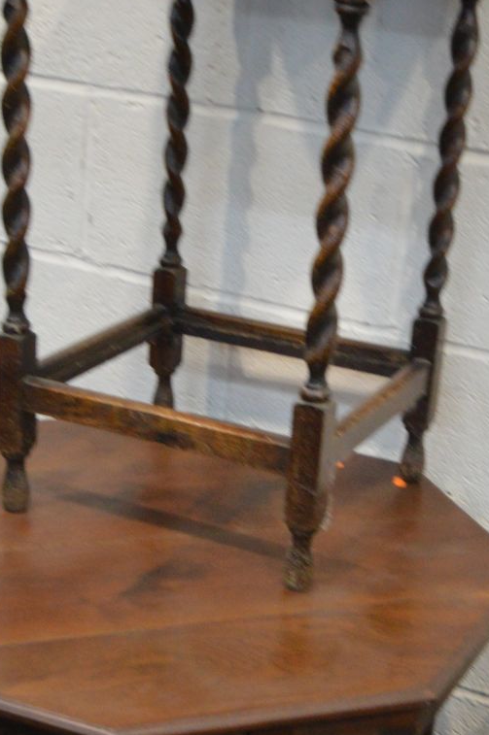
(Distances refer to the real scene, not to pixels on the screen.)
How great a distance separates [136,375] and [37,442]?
25cm

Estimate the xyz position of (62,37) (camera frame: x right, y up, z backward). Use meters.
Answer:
(-0.25, 0.45, -2.03)

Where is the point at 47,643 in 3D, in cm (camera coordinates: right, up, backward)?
(-19, -27, -140)

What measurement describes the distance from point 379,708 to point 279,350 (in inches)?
24.0

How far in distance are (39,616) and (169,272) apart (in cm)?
61

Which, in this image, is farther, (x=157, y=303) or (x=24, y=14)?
(x=157, y=303)

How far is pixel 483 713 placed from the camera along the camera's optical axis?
1.95 meters

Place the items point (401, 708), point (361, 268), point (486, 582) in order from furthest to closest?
point (361, 268), point (486, 582), point (401, 708)

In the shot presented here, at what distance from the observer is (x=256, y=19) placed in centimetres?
191

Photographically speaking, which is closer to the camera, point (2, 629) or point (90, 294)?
point (2, 629)

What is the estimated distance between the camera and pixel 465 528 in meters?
1.73

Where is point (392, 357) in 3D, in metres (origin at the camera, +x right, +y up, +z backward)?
(0.18, 0.01, -1.80)

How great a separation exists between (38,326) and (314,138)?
1.75ft

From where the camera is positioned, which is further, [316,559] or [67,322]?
[67,322]

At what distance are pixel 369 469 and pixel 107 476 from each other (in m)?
0.35

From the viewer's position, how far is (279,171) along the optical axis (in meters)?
1.94

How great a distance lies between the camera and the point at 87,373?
79.9 inches

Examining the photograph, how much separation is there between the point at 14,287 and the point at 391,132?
0.55m

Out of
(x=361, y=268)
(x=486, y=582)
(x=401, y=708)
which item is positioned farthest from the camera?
(x=361, y=268)

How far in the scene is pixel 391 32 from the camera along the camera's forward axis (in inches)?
71.9

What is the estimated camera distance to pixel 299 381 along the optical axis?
6.53 ft

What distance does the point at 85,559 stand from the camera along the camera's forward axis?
1.56 meters

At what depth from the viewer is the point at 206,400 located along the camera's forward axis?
205 cm
